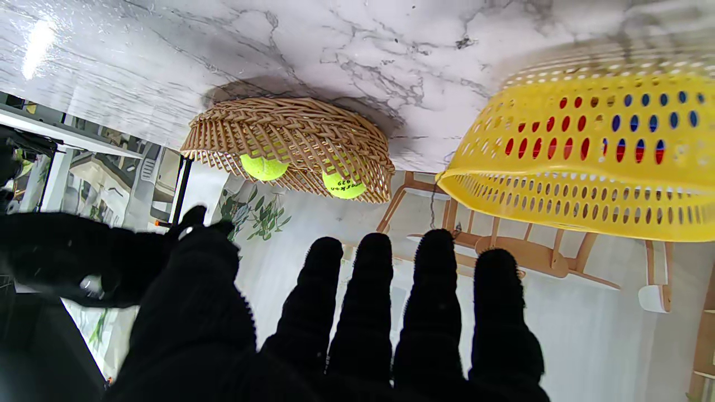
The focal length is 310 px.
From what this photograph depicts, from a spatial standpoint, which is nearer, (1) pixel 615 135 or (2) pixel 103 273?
(1) pixel 615 135

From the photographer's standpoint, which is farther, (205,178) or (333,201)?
(205,178)

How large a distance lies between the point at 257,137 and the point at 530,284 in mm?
605

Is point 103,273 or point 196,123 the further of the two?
point 196,123

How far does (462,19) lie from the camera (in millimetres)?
156

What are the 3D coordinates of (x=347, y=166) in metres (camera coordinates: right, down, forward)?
(-0.004, -0.045, 0.293)

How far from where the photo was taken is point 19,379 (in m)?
3.819

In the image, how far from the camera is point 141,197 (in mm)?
1592

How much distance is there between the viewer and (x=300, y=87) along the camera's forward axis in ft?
0.933

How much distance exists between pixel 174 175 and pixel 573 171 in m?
1.536

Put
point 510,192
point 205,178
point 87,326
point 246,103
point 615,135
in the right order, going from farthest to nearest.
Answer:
point 87,326, point 205,178, point 246,103, point 510,192, point 615,135

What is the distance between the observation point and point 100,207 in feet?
6.585

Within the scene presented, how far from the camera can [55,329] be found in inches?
149.41

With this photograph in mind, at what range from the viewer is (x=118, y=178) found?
1.906m

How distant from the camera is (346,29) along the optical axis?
18.7 cm

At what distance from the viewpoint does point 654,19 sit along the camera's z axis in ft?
0.421

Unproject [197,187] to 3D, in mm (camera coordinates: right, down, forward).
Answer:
(-681, -116, 1351)

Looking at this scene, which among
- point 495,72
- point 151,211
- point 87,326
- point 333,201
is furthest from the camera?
point 87,326

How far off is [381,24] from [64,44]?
355mm

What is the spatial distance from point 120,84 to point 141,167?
5.072ft

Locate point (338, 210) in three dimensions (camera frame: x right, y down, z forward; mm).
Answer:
(-36, -7, 870)

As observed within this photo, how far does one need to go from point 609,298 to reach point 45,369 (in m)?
5.529

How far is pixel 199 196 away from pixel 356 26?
1.331 meters
